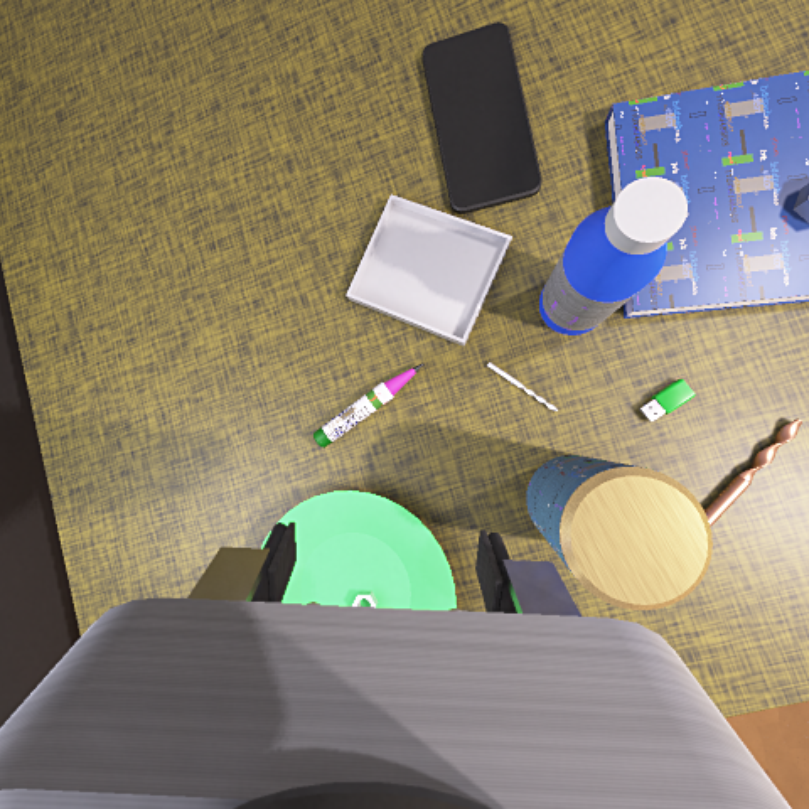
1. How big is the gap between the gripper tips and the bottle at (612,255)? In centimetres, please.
About 17.5 centimetres
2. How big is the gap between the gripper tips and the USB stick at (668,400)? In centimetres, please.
About 25.1 centimetres
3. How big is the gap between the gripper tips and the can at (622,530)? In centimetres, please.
About 11.6 centimetres
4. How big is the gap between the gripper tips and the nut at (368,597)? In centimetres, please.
About 19.2 centimetres
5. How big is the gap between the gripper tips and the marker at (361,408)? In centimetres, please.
About 18.2 centimetres
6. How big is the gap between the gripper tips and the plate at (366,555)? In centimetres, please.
About 19.0 centimetres
